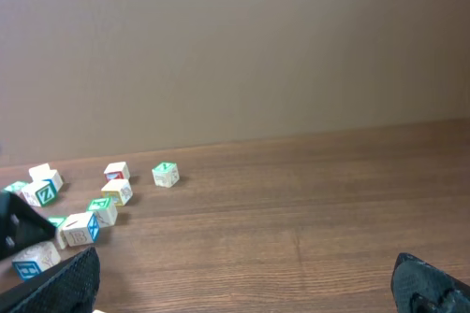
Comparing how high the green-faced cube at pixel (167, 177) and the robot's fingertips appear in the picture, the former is higher.
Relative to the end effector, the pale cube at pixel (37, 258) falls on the left.
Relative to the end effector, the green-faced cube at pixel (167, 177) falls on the left.
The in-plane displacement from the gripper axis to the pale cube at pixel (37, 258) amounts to 22.9 cm to the left and 16.7 cm down.
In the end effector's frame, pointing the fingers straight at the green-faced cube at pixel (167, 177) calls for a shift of 12.9 cm to the left and 16.2 cm down.
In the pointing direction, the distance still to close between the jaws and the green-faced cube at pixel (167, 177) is 35.7 cm.
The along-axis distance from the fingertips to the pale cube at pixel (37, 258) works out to 17.9 cm.
